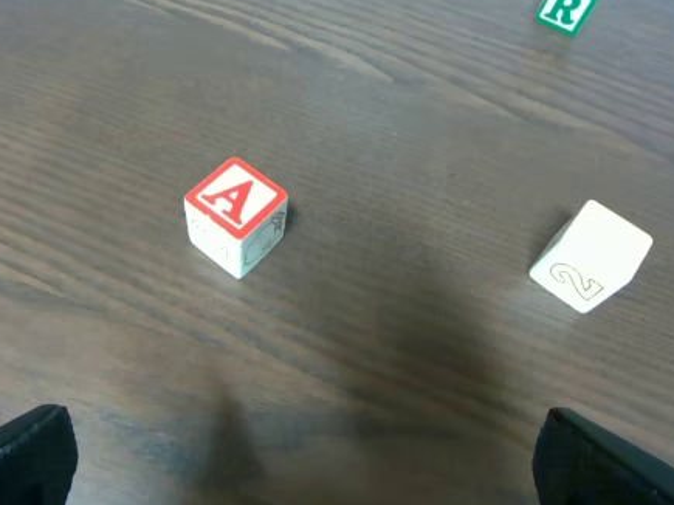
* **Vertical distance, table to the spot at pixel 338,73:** 0 inches
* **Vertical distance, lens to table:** 7 inches
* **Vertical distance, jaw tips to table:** 4 inches
